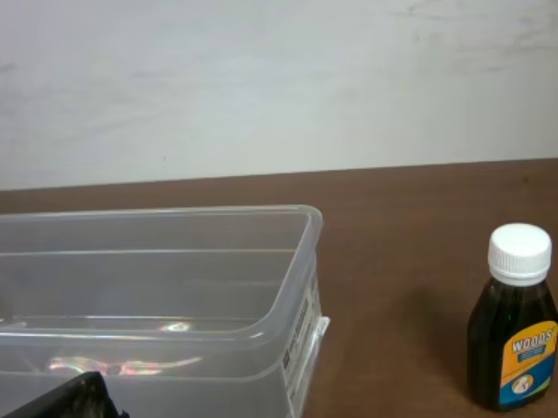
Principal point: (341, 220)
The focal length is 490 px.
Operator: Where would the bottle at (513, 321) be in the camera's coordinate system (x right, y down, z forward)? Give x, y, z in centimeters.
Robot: (9.0, 5.3, 25.3)
